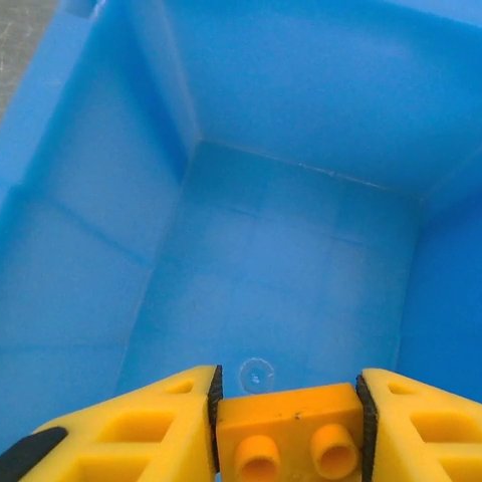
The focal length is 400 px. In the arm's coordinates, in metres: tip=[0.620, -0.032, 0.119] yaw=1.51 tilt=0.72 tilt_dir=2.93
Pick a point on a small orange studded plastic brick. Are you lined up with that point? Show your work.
Small orange studded plastic brick: at (297, 436)
Where the gripper would land if lowered straight down: (290, 388)
Gap right in the image ≈ 0.000 m
Gap up in the image ≈ -0.008 m
Image right, in the arm's axes = (cos(yaw), sin(yaw)) = (cos(1.51), sin(1.51)) = (0.061, 0.998)
Image up, in the arm's axes = (-sin(yaw), cos(yaw)) = (-0.998, 0.061)
Move = gap right × image right + gap up × image up = 0.000 × (0.061, 0.998) + (-0.008) × (-0.998, 0.061) = (0.008, 0.000) m
Goal = tip + move = (0.620, -0.032) + (0.008, 0.000) = (0.628, -0.032) m
Length of the move = √(0.008² + 0.000²) = 0.008 m
Lined up (within 0.02 m)? 0.008 < 0.02, so yes
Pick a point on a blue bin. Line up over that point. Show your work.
Blue bin: at (302, 193)
Where the gripper would land if lowered straight down: (290, 388)
Gap right in the image ≈ 0.018 m
Gap up in the image ≈ 0.085 m
Image right, in the arm's axes = (cos(yaw), sin(yaw)) = (cos(1.51), sin(1.51)) = (0.061, 0.998)
Image up, in the arm's axes = (-sin(yaw), cos(yaw)) = (-0.998, 0.061)
Move = gap right × image right + gap up × image up = 0.018 × (0.061, 0.998) + 0.085 × (-0.998, 0.061) = (-0.084, 0.023) m
Goal = tip + move = (0.620, -0.032) + (-0.084, 0.023) = (0.536, -0.009) m
Length of the move = √((-0.084)² + 0.023²) = 0.087 m
Lined up before the move (within 0.02 m)? 0.087 ≥ 0.02, so no
